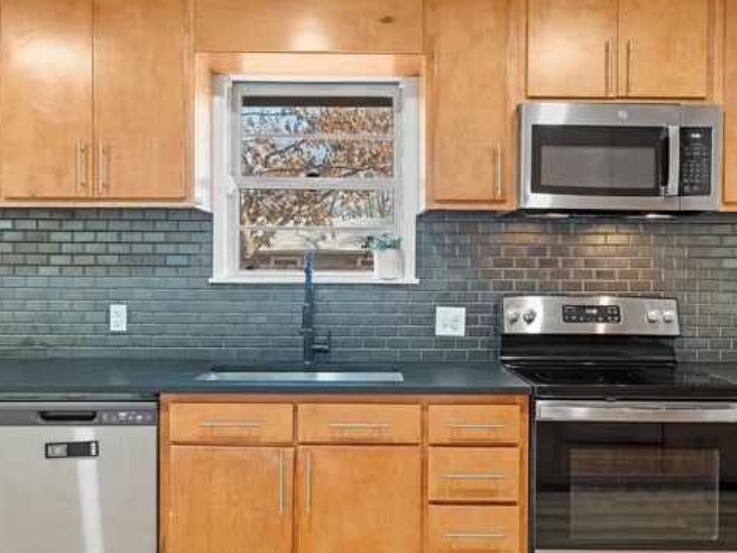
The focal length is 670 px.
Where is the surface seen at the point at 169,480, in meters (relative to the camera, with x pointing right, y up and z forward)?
(-0.64, -0.65, 2.15)

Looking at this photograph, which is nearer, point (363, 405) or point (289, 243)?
point (363, 405)

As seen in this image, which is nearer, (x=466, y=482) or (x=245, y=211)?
(x=466, y=482)

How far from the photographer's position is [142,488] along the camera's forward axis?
2133mm

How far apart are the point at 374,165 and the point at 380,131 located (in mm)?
152

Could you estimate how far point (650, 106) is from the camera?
7.89 ft

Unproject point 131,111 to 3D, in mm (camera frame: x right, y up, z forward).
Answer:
(-861, 600, 2439)

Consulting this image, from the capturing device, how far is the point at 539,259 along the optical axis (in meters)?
2.77

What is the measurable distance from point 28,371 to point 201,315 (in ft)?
2.17

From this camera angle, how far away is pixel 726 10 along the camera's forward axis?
97.6 inches

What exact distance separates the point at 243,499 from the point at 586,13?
208 cm

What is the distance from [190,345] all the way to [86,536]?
85 cm

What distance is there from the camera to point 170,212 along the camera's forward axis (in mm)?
2757

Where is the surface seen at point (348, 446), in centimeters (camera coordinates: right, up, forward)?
(-6, -54, 216)

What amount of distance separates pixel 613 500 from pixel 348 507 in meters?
0.85

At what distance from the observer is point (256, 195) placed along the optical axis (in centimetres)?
292

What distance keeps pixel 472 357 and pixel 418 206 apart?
0.66 meters

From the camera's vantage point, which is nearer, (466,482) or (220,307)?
(466,482)

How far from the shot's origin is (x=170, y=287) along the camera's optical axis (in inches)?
108

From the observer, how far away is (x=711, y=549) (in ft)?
7.06

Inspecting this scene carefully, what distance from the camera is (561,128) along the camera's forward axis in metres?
2.40
